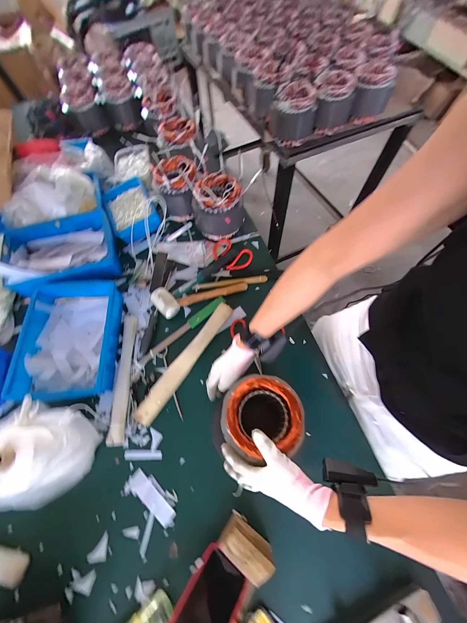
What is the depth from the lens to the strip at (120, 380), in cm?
55.7
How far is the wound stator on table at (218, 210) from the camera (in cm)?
69.4
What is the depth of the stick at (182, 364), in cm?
56.2
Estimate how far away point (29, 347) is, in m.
0.525
